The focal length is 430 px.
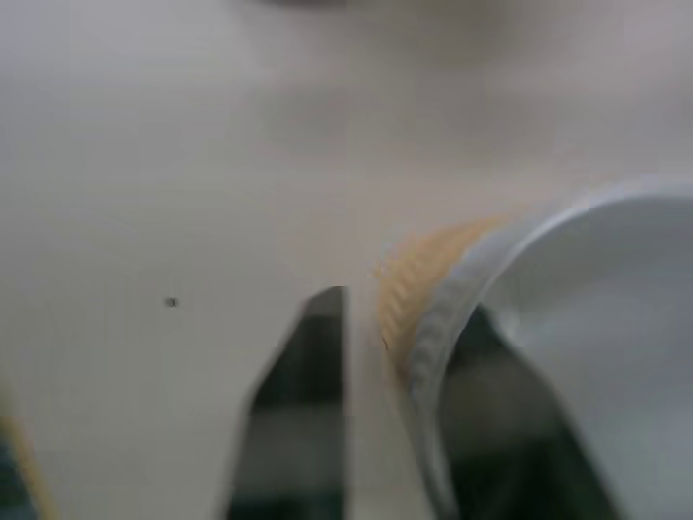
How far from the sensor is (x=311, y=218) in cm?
15.7

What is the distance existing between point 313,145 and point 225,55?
4.2 centimetres

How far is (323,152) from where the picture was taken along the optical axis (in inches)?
6.12

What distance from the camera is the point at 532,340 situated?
0.368 ft

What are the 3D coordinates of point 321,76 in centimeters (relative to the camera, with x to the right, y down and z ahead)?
(-0.7, -6.5, 15.2)

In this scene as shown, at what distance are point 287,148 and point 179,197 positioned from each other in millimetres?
42

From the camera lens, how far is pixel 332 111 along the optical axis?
6.08 inches

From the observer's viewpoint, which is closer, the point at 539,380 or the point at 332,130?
the point at 539,380

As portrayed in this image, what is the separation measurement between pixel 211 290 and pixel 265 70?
80 mm

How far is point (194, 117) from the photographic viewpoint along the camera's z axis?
145mm

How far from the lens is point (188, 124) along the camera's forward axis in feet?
0.477

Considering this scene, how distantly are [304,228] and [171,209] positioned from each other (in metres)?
0.047

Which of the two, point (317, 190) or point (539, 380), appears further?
point (317, 190)

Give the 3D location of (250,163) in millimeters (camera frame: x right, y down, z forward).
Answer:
(-32, -34, 151)

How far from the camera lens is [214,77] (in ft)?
0.475

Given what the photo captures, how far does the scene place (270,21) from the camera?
146 millimetres

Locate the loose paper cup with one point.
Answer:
[519,324]
